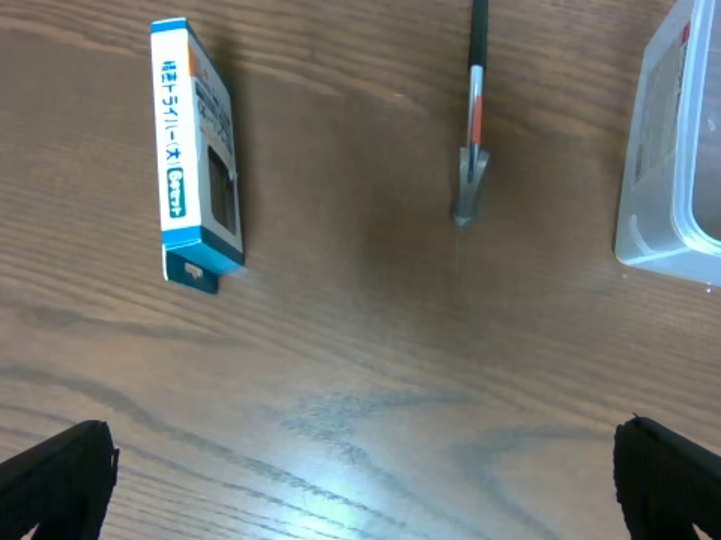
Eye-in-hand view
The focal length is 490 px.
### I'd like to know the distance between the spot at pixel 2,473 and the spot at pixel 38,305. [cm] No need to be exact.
31 cm.

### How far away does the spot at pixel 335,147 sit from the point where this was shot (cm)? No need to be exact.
34 cm.

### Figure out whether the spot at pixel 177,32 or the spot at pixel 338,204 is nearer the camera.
The spot at pixel 177,32.

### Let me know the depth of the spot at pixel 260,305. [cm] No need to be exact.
32 cm.

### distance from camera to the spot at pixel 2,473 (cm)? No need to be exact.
7 cm.

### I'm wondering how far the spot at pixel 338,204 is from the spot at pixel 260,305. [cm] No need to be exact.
8 cm.

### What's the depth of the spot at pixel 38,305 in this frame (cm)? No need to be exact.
33 cm.

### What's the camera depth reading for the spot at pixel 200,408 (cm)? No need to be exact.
31 cm.

